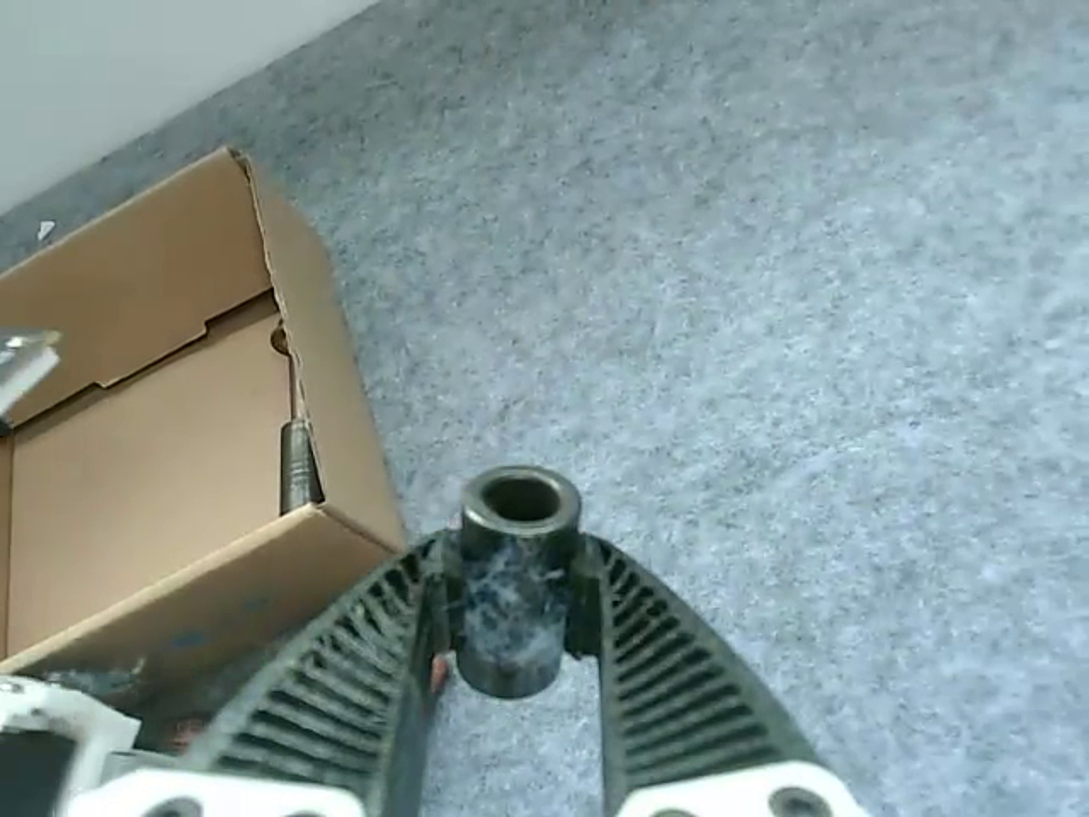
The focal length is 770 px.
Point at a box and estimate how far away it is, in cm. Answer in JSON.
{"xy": [148, 548], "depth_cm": 26.7}
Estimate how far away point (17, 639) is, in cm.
26.6
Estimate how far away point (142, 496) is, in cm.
27.9
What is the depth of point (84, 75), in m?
0.361
